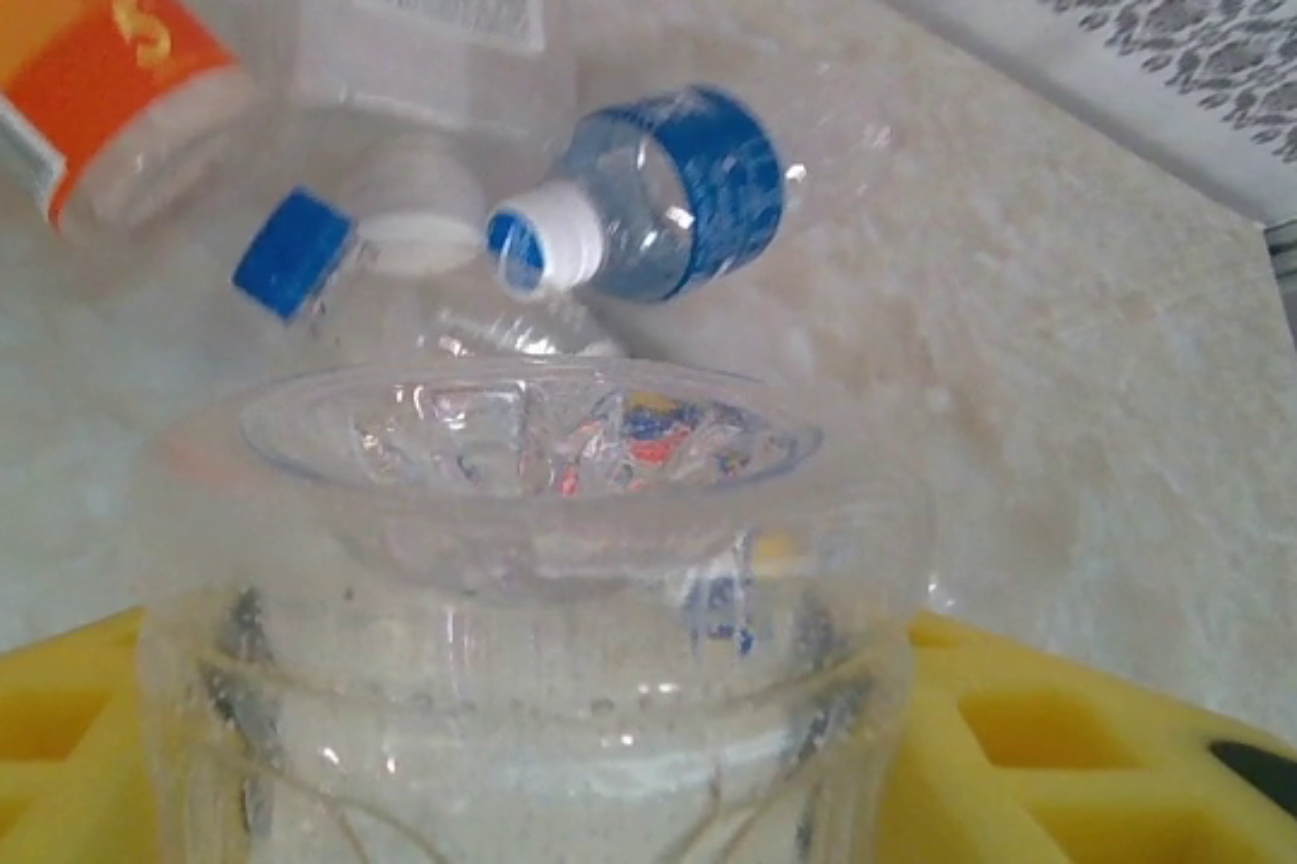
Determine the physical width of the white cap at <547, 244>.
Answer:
around 0.033 m
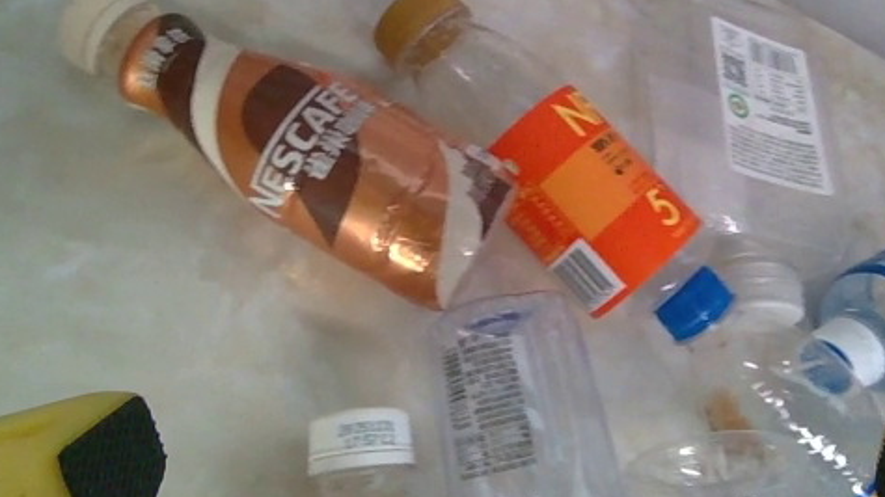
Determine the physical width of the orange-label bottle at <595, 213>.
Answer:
around 0.074 m
